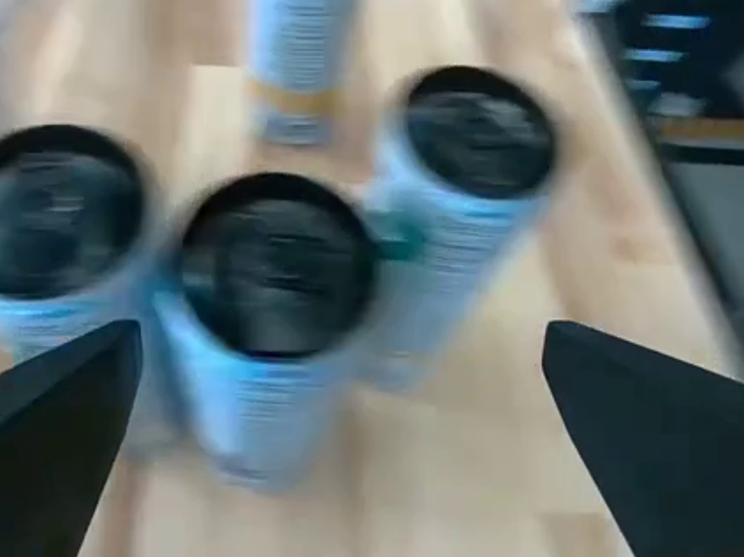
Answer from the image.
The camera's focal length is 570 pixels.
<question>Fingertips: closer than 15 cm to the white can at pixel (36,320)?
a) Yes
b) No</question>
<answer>a)</answer>
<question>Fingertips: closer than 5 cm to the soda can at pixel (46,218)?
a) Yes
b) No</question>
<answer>b)</answer>
